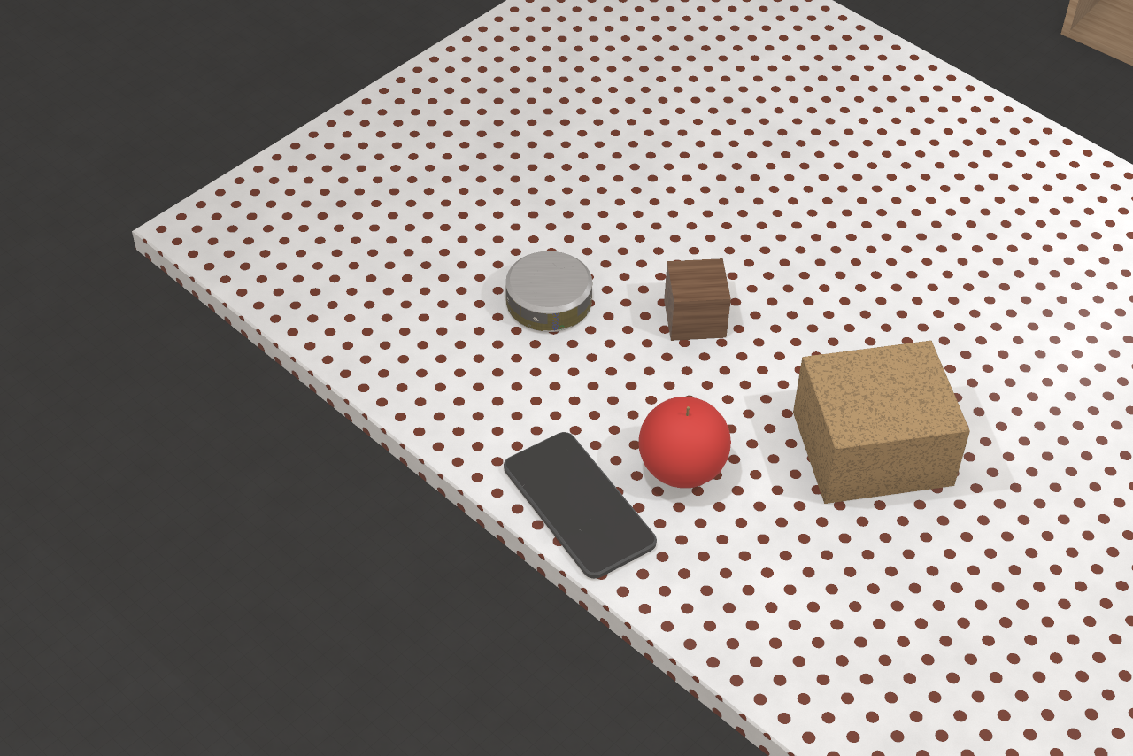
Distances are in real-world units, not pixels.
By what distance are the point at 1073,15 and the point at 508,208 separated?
5.787 feet

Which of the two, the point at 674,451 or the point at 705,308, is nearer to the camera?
the point at 674,451

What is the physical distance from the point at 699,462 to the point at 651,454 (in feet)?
0.143

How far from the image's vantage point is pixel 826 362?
5.374ft

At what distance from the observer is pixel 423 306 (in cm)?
178.7

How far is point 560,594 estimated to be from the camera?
248.0 cm

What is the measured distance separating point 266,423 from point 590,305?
101.7 centimetres

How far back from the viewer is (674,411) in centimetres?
160.4

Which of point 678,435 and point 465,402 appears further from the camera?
point 465,402

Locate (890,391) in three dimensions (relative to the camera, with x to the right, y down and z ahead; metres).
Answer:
(0.291, 0.012, 1.616)

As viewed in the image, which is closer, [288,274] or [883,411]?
[883,411]

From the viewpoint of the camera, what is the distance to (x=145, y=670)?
2.391 m

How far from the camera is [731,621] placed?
5.076ft

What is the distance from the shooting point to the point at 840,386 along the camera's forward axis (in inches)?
63.75

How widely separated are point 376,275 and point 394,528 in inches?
31.57

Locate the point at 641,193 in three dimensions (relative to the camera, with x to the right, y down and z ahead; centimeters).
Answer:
(7.9, -19.4, 190.0)

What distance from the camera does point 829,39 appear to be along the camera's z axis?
6.808 feet

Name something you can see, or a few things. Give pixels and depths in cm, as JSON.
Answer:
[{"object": "can", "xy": [549, 291], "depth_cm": 175.5}, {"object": "phone", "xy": [580, 505], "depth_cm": 161.7}]
